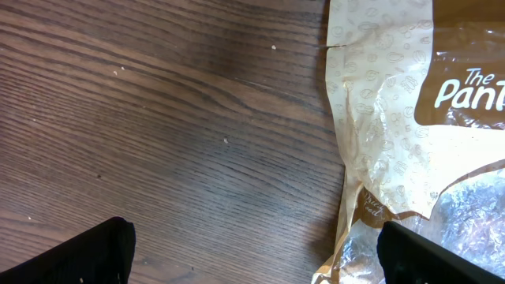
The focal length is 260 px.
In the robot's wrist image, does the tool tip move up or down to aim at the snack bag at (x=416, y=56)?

Up.

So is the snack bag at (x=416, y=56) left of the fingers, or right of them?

Right.

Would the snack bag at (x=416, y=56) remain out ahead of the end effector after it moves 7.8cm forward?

No.

